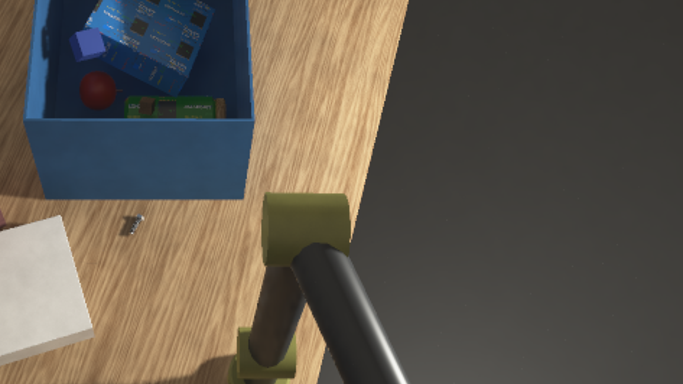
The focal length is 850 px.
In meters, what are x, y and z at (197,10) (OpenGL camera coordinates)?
(-0.229, 0.288, -1.335)

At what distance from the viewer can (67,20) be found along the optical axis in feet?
4.604

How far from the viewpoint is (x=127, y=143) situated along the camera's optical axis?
112.7 centimetres

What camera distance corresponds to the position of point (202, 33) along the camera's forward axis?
4.311ft

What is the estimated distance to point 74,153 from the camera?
1136 millimetres

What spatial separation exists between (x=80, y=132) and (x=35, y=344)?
291mm

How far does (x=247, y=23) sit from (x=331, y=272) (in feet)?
1.892

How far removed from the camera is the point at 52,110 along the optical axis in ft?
4.228

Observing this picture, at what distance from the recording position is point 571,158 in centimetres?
244.1

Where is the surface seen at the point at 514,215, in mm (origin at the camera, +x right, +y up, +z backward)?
(450, -63, -2322)

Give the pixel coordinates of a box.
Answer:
[9,296]

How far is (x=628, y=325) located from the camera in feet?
7.297

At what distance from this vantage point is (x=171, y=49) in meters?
1.261

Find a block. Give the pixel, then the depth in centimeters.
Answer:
(87, 44), 117.2 centimeters
